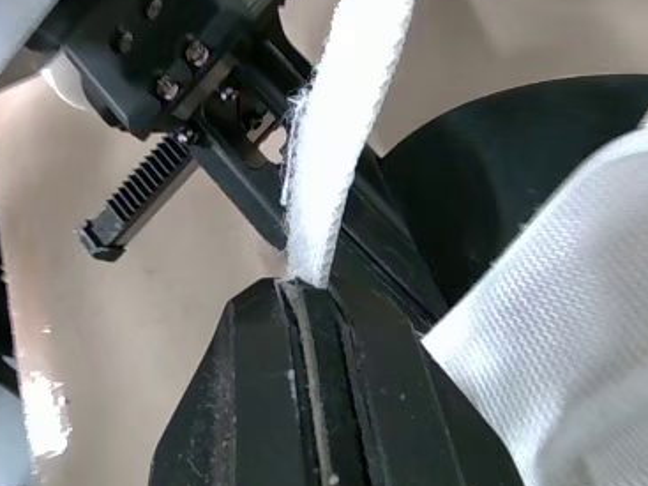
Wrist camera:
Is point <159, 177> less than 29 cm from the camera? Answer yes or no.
yes

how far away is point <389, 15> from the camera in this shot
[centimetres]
7.7 cm

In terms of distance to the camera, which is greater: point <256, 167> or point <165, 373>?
point <165, 373>

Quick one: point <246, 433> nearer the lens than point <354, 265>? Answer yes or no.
yes

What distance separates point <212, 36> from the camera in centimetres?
14.2 cm

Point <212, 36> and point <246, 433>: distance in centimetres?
10.2 cm

